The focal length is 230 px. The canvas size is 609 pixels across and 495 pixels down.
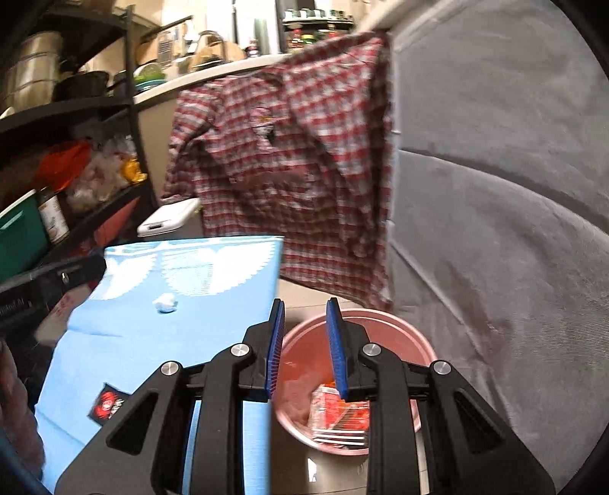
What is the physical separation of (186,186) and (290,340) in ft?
2.395

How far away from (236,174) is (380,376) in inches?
31.31

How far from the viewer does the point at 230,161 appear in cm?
72.8

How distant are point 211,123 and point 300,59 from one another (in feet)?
1.283

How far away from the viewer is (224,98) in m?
0.636

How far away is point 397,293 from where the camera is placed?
1.451 ft

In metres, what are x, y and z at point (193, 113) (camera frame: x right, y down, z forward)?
(-0.385, -0.475, 0.647)

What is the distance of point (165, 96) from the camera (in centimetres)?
62.2

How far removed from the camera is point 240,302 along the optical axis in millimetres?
368

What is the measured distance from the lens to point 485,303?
0.641 feet

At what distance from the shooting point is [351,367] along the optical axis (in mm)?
70

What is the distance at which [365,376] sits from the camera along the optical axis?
0.218ft

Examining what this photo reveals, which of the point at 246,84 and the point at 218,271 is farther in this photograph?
the point at 246,84

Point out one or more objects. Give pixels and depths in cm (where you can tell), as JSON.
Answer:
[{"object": "pink bin", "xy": [414, 342], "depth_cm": 32.9}, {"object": "black-and-red wrapper", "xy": [108, 403]}]

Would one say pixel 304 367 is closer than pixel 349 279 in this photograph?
Yes

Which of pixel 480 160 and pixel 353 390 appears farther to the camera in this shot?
pixel 480 160

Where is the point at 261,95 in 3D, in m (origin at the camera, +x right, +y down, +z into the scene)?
(-0.129, -0.461, 0.579)

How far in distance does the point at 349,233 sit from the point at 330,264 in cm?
20.5
